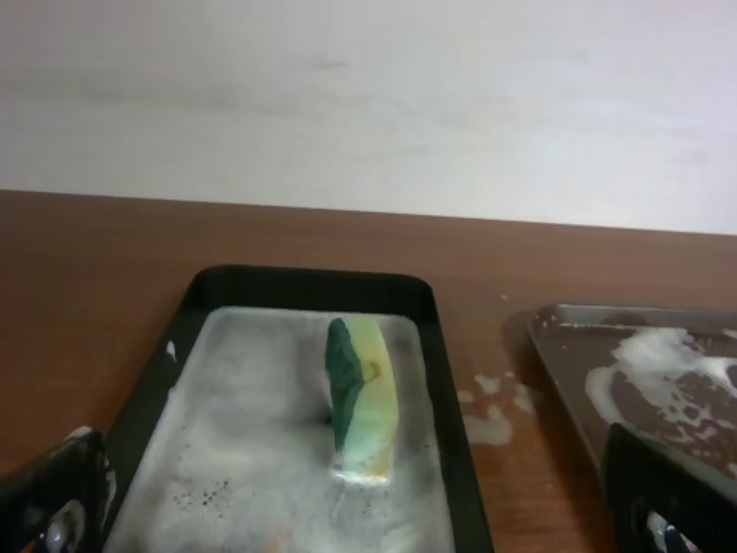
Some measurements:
Measured along its longest side, the sponge is about 10.5cm.
